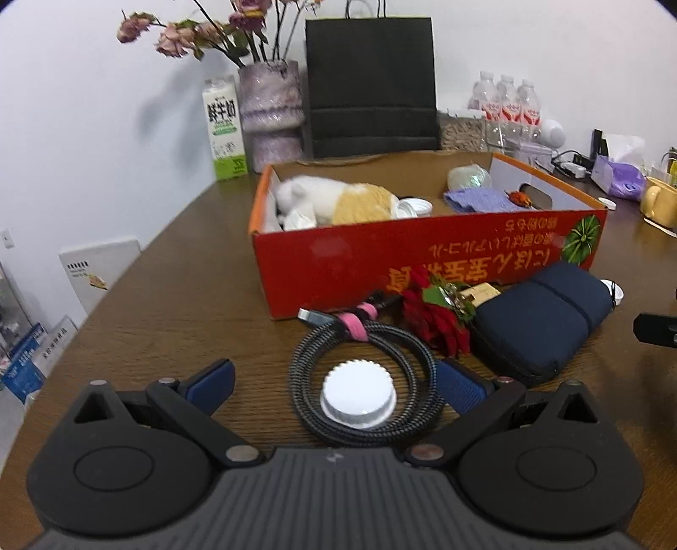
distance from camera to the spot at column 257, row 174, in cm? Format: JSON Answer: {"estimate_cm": 63.9}
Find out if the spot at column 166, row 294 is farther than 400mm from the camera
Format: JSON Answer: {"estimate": false}
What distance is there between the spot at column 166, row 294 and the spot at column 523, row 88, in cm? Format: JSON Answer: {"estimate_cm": 85.9}
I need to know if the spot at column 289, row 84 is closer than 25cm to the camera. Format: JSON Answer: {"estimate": false}
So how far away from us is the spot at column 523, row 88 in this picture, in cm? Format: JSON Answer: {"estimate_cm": 57.4}
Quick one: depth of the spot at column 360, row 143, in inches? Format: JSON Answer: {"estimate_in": 23.4}
